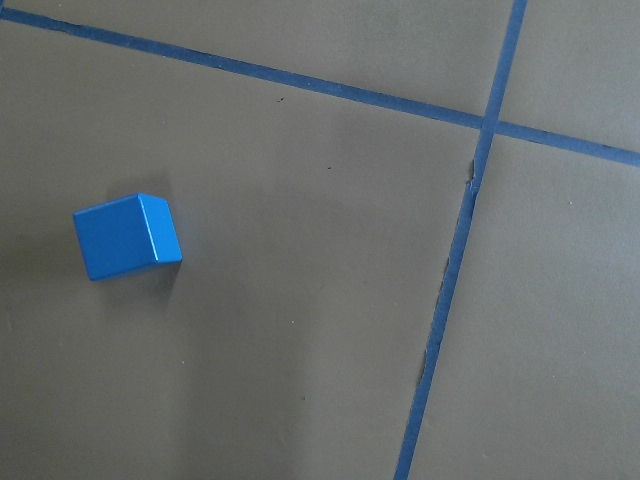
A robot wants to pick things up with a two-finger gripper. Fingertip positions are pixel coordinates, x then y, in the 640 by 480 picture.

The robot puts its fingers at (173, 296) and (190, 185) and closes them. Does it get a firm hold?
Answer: No

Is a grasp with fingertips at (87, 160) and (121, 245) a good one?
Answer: No

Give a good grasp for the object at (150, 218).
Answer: [[131, 292], [141, 181]]

